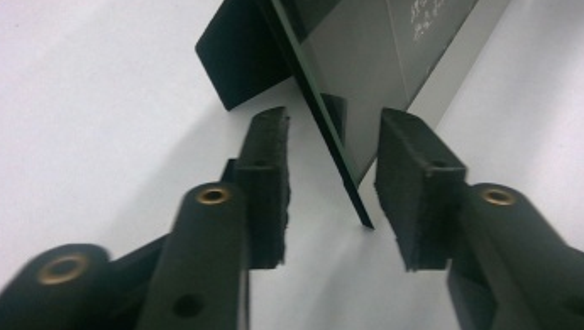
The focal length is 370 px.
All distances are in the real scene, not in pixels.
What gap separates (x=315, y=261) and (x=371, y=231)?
2.3cm

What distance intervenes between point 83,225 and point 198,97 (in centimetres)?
7.8

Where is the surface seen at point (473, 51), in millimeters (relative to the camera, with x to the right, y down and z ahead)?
(82, -52, 161)

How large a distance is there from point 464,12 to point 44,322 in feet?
0.503

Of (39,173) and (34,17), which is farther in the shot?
(34,17)

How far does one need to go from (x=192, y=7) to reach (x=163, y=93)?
0.072 metres

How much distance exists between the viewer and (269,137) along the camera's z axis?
88 mm

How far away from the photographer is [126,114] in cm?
19.1

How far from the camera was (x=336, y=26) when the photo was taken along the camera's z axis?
7.5 centimetres

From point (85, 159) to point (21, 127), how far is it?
0.052 metres

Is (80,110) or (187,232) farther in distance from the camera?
(80,110)

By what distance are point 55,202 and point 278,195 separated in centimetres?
14.1

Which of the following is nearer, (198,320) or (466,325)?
(198,320)

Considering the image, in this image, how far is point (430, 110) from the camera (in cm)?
13.8

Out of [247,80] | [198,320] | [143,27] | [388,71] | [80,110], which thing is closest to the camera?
[198,320]

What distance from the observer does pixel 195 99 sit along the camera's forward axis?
188mm

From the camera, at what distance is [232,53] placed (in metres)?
0.161

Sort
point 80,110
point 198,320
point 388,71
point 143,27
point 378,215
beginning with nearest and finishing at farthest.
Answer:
point 198,320
point 388,71
point 378,215
point 80,110
point 143,27

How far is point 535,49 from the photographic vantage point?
164mm

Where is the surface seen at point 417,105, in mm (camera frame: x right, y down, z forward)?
(43, -20, 123)

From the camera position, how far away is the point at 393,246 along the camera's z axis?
131 mm

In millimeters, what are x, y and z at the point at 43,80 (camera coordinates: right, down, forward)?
(-146, -50, 219)

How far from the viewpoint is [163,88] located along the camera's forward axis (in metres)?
0.196
